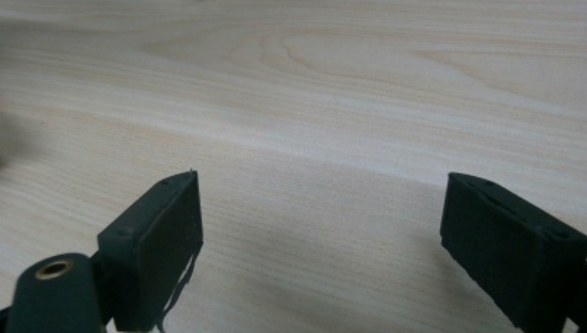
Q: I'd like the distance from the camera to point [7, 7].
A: Its depth is about 25.0 centimeters.
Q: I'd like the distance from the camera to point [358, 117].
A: Its depth is about 13.9 centimeters.
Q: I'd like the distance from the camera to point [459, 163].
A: Its depth is about 12.1 centimeters.
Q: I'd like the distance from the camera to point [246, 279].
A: Its depth is about 11.3 centimeters.
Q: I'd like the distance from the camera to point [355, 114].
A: Its depth is about 14.1 centimeters.
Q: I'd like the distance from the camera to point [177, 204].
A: Its depth is about 7.7 centimeters.
